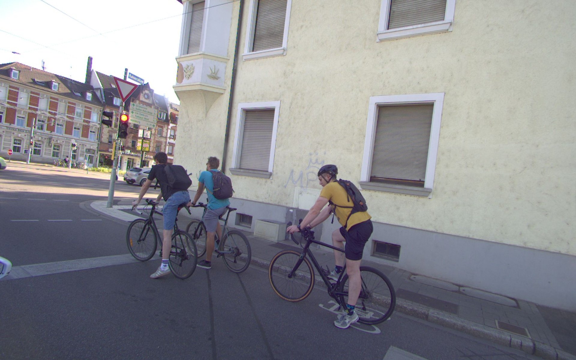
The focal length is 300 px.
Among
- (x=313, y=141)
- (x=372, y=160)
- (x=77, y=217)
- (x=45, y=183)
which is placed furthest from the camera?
(x=45, y=183)

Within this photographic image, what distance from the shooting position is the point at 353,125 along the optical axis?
6995 millimetres

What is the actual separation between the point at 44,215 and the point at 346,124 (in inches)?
313

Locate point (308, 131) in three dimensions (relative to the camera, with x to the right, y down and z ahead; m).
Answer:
(0.50, -1.41, 7.60)

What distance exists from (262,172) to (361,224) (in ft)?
17.0

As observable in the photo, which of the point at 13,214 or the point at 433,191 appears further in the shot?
the point at 13,214

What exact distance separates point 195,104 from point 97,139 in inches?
2171

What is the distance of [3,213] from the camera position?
709 cm

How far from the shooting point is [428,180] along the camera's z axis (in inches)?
241

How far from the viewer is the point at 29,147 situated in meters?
42.2

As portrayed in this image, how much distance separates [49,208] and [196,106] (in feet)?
17.1

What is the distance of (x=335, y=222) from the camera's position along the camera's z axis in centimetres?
370

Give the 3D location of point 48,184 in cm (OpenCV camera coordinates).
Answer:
(-1211, -14, 1487)

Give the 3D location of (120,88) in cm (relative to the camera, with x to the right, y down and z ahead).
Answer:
(-569, -322, 999)

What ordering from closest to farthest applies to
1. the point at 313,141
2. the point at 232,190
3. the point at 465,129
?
the point at 232,190, the point at 465,129, the point at 313,141

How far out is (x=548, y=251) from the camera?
509 cm

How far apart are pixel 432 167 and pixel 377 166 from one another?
1.18m

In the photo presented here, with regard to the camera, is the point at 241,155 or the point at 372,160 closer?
the point at 372,160

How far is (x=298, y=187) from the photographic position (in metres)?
7.71

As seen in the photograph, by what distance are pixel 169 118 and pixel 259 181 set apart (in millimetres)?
65425

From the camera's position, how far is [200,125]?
9.75 m

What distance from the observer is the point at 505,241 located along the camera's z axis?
5386 mm

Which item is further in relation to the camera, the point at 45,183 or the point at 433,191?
the point at 45,183
